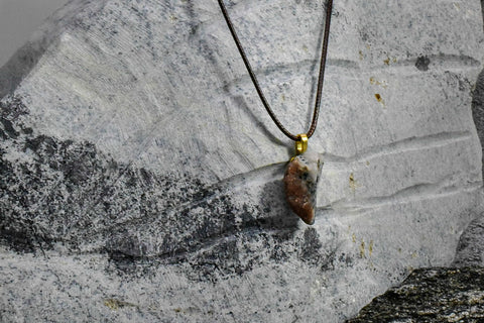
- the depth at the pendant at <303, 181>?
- 41.8 centimeters
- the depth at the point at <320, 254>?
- 43.8 centimeters
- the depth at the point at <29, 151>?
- 42.3 centimeters
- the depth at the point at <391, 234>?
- 46.1 centimeters
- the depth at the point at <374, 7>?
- 47.1 centimeters
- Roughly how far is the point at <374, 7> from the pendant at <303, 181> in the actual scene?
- 9.9 centimeters
